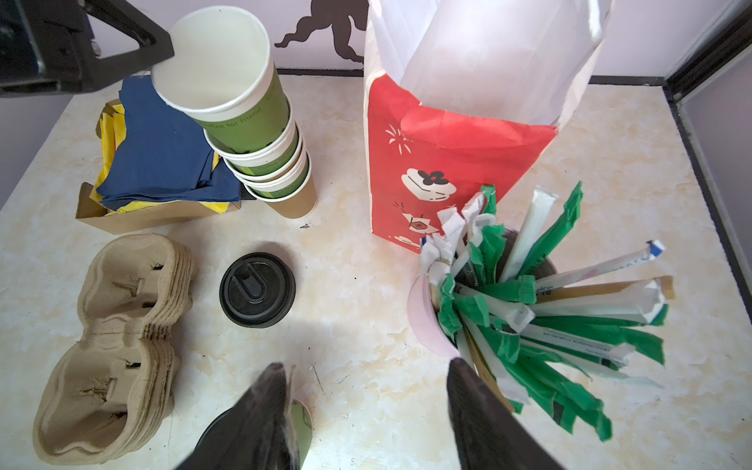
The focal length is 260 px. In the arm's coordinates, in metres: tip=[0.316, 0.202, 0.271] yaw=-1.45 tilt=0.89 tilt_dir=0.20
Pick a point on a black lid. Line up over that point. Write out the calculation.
Black lid: pixel (257, 288)
Going straight down, the gripper lands at: (382, 356)
Error right in the image ≈ -0.152 m
Error up in the image ≈ 0.073 m
Image right, in the arm's axes = (cos(yaw), sin(yaw)) = (cos(-1.45), sin(-1.45)) = (0.121, -0.993)
Image up, in the arm's axes = (-sin(yaw), cos(yaw)) = (0.993, 0.121)
Move = error right * image right + error up * image up = -0.152 * (0.121, -0.993) + 0.073 * (0.993, 0.121) = (0.054, 0.160) m
Target = tip + move = (0.316, 0.202) + (0.054, 0.160) = (0.370, 0.362) m
Distance to move = sqrt(0.054^2 + 0.160^2) = 0.169 m
Already lined up (within 0.02 m)? 0.169 >= 0.02, so no
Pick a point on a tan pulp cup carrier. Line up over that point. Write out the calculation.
Tan pulp cup carrier: pixel (105, 405)
Going straight down, the gripper lands at: (382, 356)
Error right in the image ≈ -0.311 m
Error up in the image ≈ -0.045 m
Image right, in the arm's axes = (cos(yaw), sin(yaw)) = (cos(-1.45), sin(-1.45)) = (0.121, -0.993)
Image up, in the arm's axes = (-sin(yaw), cos(yaw)) = (0.993, 0.121)
Move = error right * image right + error up * image up = -0.311 * (0.121, -0.993) + (-0.045) * (0.993, 0.121) = (-0.082, 0.303) m
Target = tip + move = (0.316, 0.202) + (-0.082, 0.303) = (0.234, 0.505) m
Distance to move = sqrt((-0.082)^2 + 0.303^2) = 0.314 m
Already lined up (within 0.02 m)? 0.314 >= 0.02, so no
